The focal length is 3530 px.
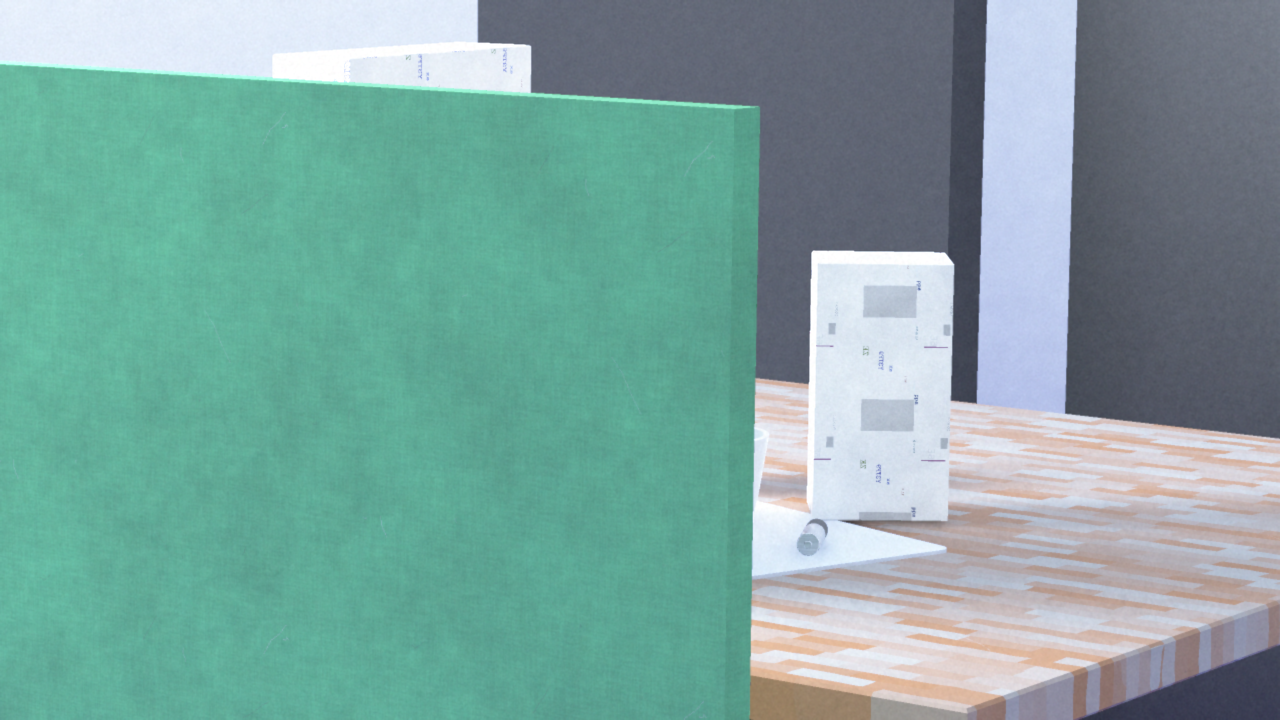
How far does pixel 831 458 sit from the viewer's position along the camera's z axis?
2.278 metres

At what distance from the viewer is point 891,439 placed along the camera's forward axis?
7.467 feet

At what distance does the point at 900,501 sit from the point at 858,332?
114mm

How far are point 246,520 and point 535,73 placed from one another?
245.8 centimetres

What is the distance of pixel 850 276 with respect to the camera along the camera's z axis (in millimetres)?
2261

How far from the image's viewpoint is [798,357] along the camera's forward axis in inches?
157.16

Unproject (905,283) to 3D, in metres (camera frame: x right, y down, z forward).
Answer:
(0.170, -0.049, 2.262)

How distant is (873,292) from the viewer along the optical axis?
89.09 inches

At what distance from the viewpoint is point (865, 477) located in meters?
2.279

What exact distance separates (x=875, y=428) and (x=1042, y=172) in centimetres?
402.5

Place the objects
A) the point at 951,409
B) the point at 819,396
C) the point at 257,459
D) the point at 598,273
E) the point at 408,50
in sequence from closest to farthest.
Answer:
the point at 598,273 → the point at 257,459 → the point at 408,50 → the point at 819,396 → the point at 951,409

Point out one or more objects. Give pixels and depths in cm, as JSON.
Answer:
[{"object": "box", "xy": [880, 386], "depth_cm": 227.1}]

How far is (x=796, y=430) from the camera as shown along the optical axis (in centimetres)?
266.4

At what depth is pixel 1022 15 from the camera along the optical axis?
20.307ft

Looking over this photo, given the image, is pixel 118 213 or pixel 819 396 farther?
pixel 819 396

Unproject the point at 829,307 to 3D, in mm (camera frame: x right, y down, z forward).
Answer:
(121, -34, 2264)

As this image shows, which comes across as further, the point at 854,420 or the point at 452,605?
the point at 854,420

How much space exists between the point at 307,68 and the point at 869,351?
43.7 centimetres
